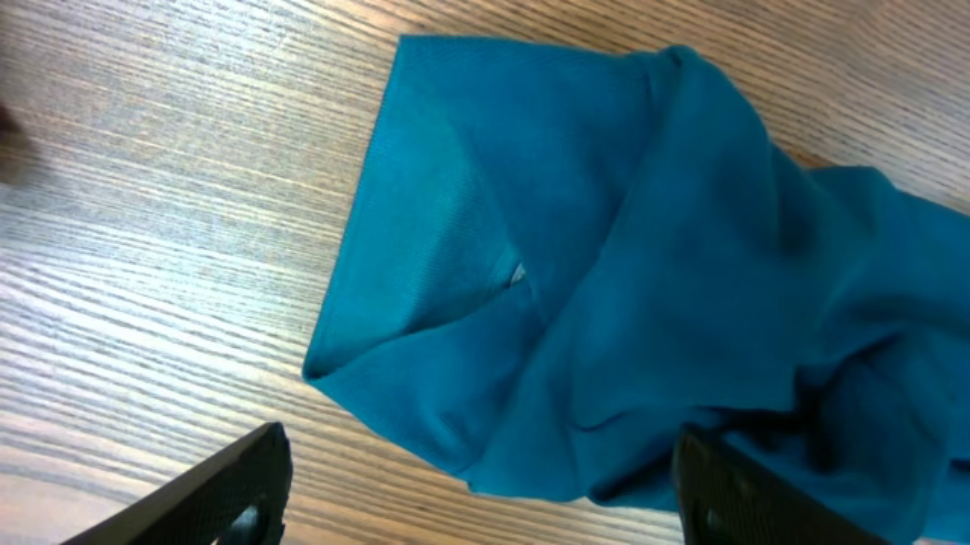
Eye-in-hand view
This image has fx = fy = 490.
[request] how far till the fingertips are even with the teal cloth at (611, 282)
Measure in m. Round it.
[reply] 0.10
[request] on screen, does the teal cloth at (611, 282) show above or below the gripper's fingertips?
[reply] above
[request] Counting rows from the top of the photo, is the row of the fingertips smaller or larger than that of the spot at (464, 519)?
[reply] smaller
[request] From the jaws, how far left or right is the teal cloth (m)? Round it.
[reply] right: 0.05
